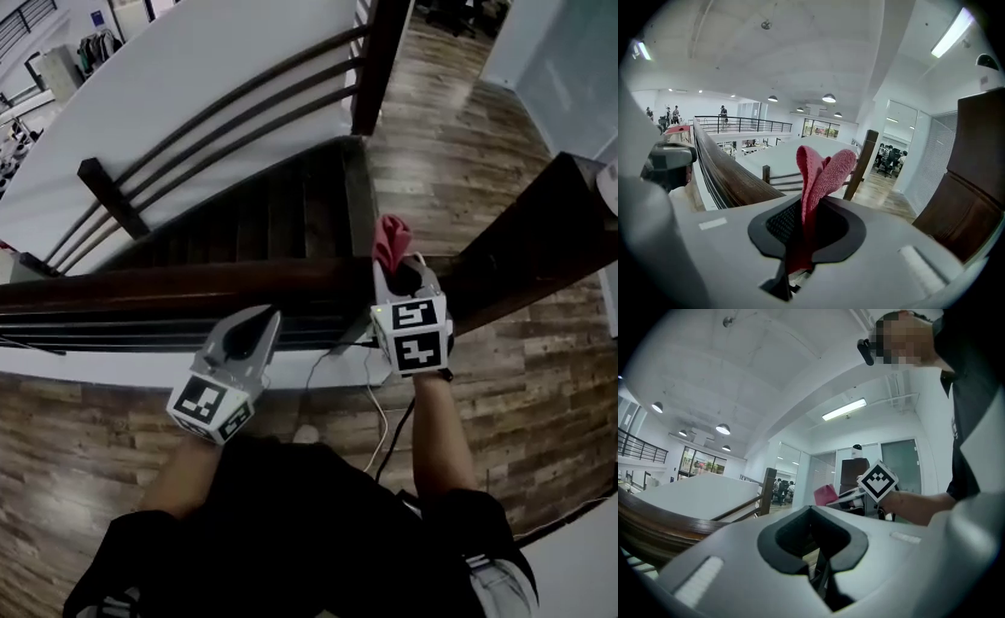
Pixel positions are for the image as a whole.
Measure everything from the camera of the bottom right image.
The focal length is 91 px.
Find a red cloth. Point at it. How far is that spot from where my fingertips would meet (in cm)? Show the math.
Where the fingertips would meet: at (816, 505), depth ≈ 11.0 cm
Red cloth: at (823, 496), depth ≈ 26.2 cm
Ahead = object depth - fingertip depth = 26.2 - 11.0 = 15.2 cm
Right of the fingertips ≈ 3.2 cm
Down from the fingertips ≈ 4.4 cm
Distance = sqrt(ahead^2 + right^2 + down^2) = sqrt(15.2^2 + 3.2^2 + 4.4^2) = 16.1 cm
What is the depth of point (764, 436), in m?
2.066
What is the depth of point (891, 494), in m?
0.150
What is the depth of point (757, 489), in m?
1.271
